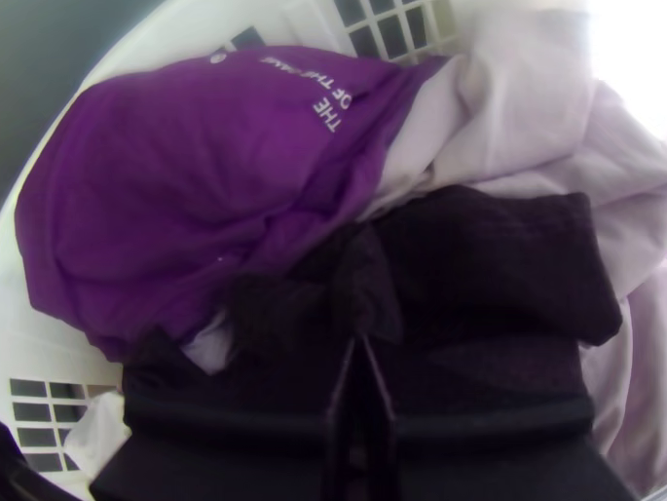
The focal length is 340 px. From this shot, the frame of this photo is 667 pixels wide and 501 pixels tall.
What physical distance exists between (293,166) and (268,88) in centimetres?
3.9

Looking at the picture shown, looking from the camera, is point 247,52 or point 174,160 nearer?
point 174,160

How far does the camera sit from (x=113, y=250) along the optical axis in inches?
5.33

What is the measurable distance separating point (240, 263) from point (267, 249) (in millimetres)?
14

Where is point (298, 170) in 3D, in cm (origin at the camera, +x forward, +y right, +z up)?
(13.3, -1.4, 3.2)

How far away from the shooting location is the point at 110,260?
13.5 cm

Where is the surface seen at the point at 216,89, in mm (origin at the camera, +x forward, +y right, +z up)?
(132, -53, 72)

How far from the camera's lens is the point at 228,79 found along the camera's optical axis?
5.30 inches

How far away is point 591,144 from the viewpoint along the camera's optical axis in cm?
13.3

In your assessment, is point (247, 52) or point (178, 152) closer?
point (178, 152)

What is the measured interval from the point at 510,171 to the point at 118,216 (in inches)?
7.38

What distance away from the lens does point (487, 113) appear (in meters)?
0.136

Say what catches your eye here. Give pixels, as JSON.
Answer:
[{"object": "basket", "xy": [3, 292]}]

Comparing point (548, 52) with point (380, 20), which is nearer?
point (548, 52)

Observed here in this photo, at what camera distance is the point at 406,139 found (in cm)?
15.1

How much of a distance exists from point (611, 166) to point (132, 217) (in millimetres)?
234

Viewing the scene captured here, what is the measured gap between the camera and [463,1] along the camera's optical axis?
173mm

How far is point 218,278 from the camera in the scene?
0.142 meters
